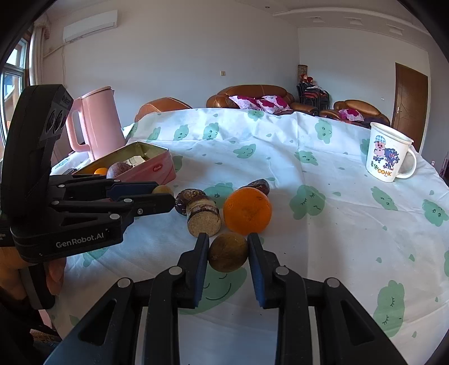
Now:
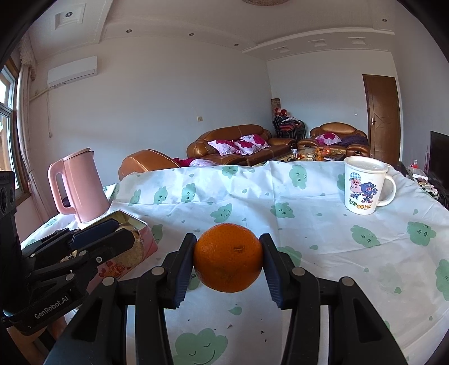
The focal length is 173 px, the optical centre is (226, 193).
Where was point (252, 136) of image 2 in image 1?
[274, 97]
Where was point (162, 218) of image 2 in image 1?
[182, 151]
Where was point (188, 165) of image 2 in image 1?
hidden
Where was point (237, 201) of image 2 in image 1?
[261, 142]
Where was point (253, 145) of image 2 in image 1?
[275, 105]
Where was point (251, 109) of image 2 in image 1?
[276, 71]
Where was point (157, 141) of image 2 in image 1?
[177, 91]
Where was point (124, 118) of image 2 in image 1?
[144, 68]
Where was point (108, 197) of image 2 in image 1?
[125, 135]
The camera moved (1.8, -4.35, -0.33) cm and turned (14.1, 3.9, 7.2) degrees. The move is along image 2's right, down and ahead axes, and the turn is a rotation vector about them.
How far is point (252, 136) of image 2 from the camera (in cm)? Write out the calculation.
Match in image 1: (274, 97)
Lens distortion: too large to triangulate
Depth: about 314.2 cm
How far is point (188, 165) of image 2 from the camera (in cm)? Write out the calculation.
Match in image 1: hidden, so can't triangulate
Depth: about 159.3 cm
